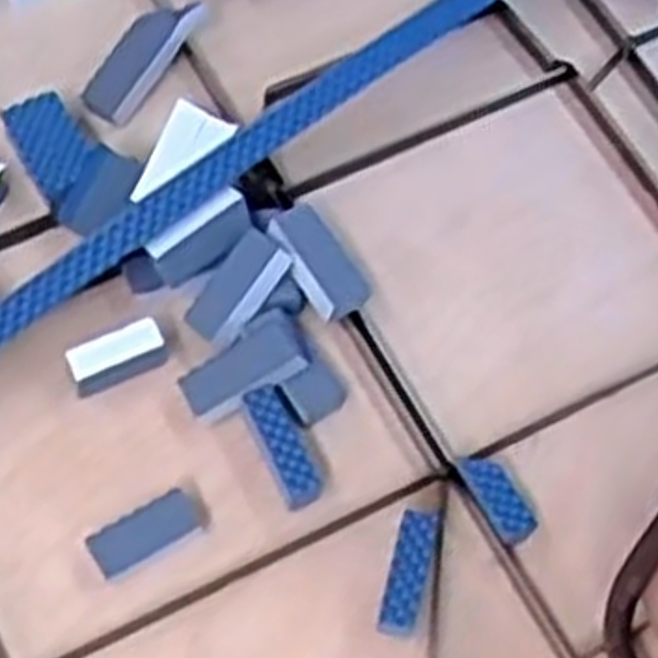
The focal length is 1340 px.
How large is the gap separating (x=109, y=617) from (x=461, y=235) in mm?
137

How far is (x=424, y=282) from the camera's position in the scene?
0.35 metres

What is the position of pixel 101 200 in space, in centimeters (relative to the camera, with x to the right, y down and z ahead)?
(-5.8, -3.3, 34.4)

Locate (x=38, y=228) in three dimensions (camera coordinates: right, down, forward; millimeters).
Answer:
(-76, -26, 350)

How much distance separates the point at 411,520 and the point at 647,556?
0.06 meters

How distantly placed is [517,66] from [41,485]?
18.0 centimetres

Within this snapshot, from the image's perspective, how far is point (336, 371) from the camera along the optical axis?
13.32 inches

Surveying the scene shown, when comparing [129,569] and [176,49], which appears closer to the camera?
[129,569]

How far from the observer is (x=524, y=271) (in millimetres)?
358

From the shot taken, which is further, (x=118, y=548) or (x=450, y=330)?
(x=450, y=330)

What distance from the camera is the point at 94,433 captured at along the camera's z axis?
0.33 m

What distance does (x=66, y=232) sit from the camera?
346 millimetres

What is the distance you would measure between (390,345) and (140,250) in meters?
0.07

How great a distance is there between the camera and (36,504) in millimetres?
319

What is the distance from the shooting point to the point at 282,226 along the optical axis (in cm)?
33.8

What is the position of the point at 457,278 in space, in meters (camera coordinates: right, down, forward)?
(0.034, -0.013, 0.355)

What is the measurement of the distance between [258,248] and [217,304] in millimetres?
17

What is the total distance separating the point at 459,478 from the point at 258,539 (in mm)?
51

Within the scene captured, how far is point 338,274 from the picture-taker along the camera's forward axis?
33.6 cm

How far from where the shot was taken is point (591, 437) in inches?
13.12
